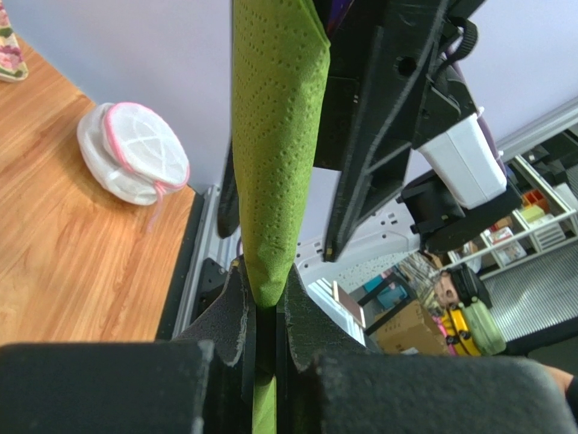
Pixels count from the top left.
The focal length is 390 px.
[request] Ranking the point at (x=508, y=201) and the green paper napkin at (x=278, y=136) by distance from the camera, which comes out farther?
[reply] point at (x=508, y=201)
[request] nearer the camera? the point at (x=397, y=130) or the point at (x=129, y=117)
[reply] point at (x=397, y=130)
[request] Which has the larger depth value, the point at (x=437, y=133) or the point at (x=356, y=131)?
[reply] point at (x=437, y=133)
